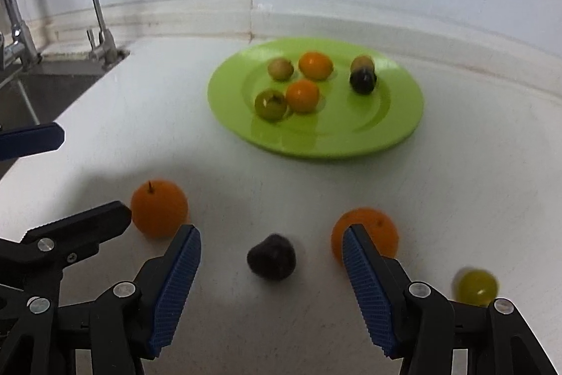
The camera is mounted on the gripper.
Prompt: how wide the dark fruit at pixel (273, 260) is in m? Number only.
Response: 0.027

